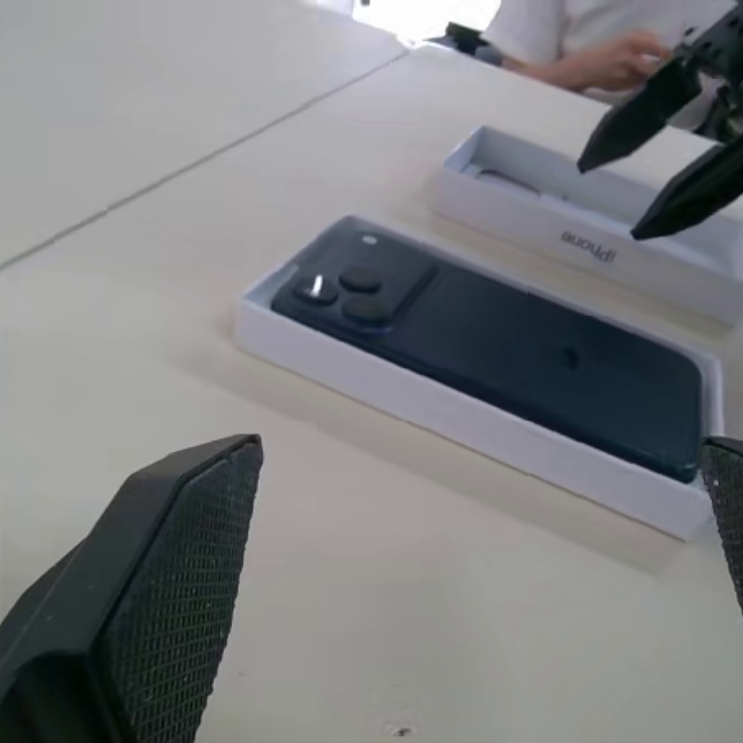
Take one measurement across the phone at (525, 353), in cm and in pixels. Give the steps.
Physical size ≈ 15.8 cm
Edges: (295, 258), (701, 426)
Size in the image = √((701 − 295)² + (426 − 258)²) = 439 px
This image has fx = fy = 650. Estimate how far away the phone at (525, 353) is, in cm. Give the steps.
Distance from the camera = focal length × physical size / size in the image = 650 × 15.8 / 439 = 23.4 cm
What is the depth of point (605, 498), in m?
0.210
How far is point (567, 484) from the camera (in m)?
0.212
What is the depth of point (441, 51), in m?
0.708
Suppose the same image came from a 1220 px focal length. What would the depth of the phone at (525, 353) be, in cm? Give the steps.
Distance from the camera = focal length × physical size / size in the image = 1220 × 15.8 / 439 = 43.9 cm
